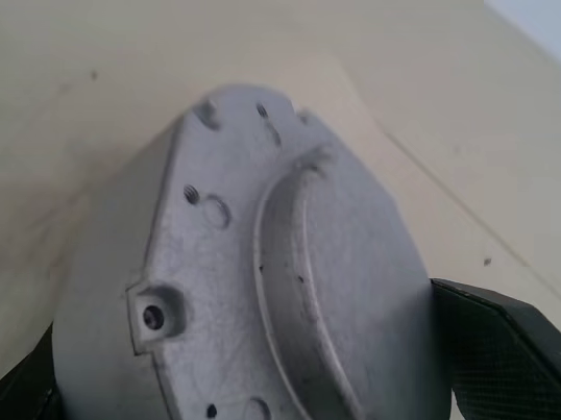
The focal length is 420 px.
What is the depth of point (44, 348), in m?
0.073
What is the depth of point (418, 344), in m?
0.081
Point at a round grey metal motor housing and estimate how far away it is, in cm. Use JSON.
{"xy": [246, 353], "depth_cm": 6.0}
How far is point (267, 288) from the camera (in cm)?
6.4
